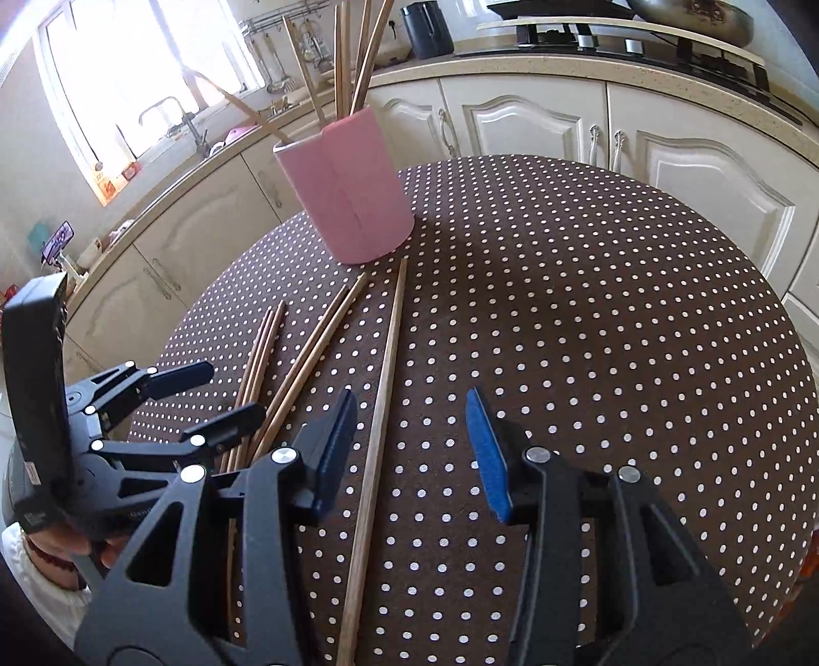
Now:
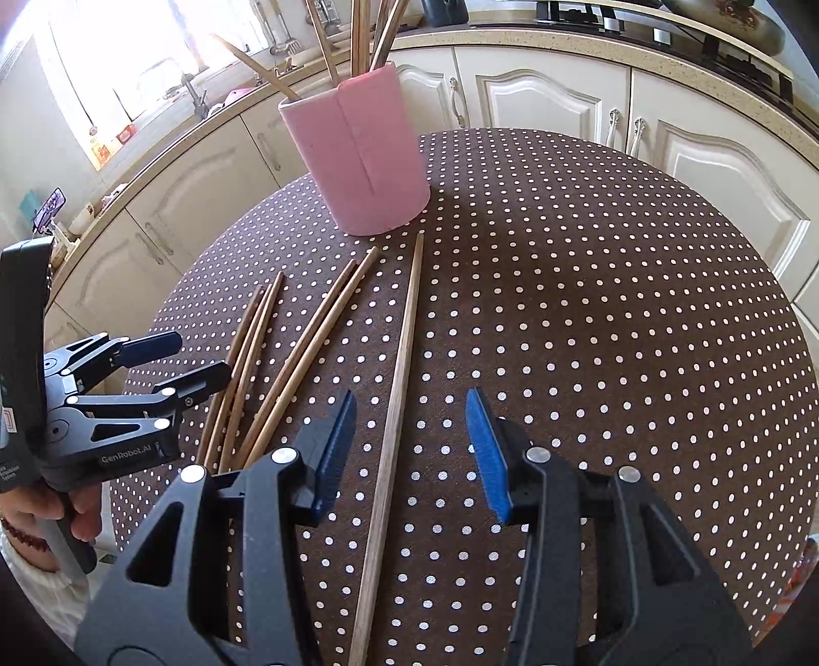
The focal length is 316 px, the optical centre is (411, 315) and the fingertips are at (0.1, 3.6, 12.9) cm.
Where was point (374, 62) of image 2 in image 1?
[353, 106]
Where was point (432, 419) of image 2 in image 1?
[413, 418]
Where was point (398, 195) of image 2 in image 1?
[383, 226]
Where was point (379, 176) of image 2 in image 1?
[364, 210]
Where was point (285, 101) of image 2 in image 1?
[279, 144]
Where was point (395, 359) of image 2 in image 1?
[381, 368]
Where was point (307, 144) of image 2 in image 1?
[300, 184]
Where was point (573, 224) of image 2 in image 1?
[544, 239]
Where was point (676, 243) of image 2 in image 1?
[665, 253]
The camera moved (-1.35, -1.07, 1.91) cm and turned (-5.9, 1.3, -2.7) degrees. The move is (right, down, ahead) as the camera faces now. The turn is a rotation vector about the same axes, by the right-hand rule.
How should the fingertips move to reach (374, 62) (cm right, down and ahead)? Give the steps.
Same point in image 1: (353, 106)
Lens distortion: noticeable, but triangulation still works here
With the camera's turn undone = (353, 106) rotated by (5.9, -1.3, 2.7) degrees = (352, 52)
Shift in x = 352 - 374 = -22 px
Pixels from centre = 352 - 411 = -59 px
Depth = (focal length * move right - pixels from centre * move ahead) / shift = (316 * (-1.35) - (-59) * 1.91) / (-22) = (-426.6 - (-112.69)) / (-22) = -313.91 / (-22) = 14.3 cm
Right of the camera: about -2.2 cm
Down from the camera: about -15.1 cm
From the fingertips = (right, down, depth) - fingertips = (-2.2, -15.1, 14.3) - (0.1, 3.6, 12.9) = (-2.3, -18.7, 1.4) cm
If I closed now, would that point be between the fingertips? no
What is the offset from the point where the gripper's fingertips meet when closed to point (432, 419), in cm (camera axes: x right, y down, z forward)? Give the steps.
Same point in image 1: (413, 418)
Lens distortion: small
With the camera's turn undone = (413, 418) rotated by (5.9, -1.3, 2.7) degrees = (402, 383)
Shift in y = 383 - 419 = -36 px
Pixels from centre = 383 - 315 = 68 px
Depth = (focal length * move down - pixels from centre * move ahead) / shift = (316 * (-1.07) - 68 * 1.91) / (-36) = (-338.12 - 129.88) / (-36) = -468 / (-36) = 13.0 cm
Right of the camera: about 0.9 cm
Down from the camera: about 4.5 cm
From the fingertips = (right, down, depth) - fingertips = (0.9, 4.5, 13.0) - (0.1, 3.6, 12.9) = (0.8, 0.9, 0.1) cm
If I closed now, would that point be between the fingertips? yes
